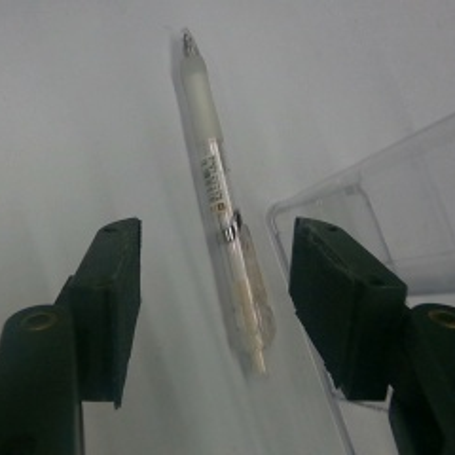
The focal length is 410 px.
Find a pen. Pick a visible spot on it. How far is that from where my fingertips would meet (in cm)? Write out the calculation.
Where the fingertips would meet: pixel (212, 251), depth: about 11.2 cm
Pen: pixel (245, 281), depth: about 15.9 cm
Forward = object depth - fingertip depth = 15.9 - 11.2 = 4.7 cm
Right of the fingertips: about 1.7 cm
Down from the fingertips: about 1.4 cm
Straight-line distance = sqrt(forward^2 + right^2 + down^2) = sqrt(4.7^2 + 1.7^2 + 1.4^2) = 5.2 cm
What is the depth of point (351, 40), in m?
0.22
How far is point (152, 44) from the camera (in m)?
0.18
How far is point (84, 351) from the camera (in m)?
0.07
